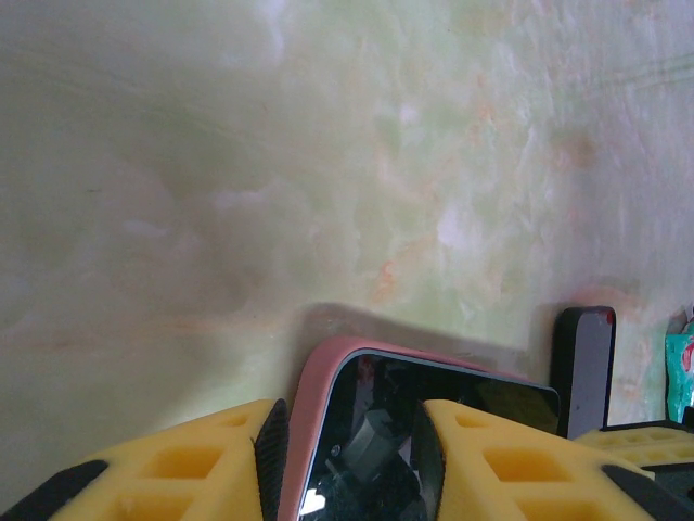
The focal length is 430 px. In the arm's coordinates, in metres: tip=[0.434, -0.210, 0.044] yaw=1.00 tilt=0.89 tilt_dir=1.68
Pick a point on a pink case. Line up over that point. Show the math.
Pink case: pixel (323, 382)
Where the gripper would land: (280, 369)
Offset right in the image: about 0.006 m
Offset up in the image: about -0.002 m
Image right, in the arm's axes = (cos(yaw), sin(yaw)) = (cos(1.00), sin(1.00)) = (0.540, 0.841)
Image up, in the arm's axes = (-sin(yaw), cos(yaw)) = (-0.841, 0.540)
Move = offset right * image right + offset up * image up = 0.006 * (0.540, 0.841) + (-0.002) * (-0.841, 0.540) = (0.005, 0.004) m
Target = tip + move = (0.434, -0.210) + (0.005, 0.004) = (0.439, -0.206) m
Distance to move = sqrt(0.005^2 + 0.004^2) = 0.006 m
Lined up already (within 0.02 m)? 0.006 < 0.02, so yes
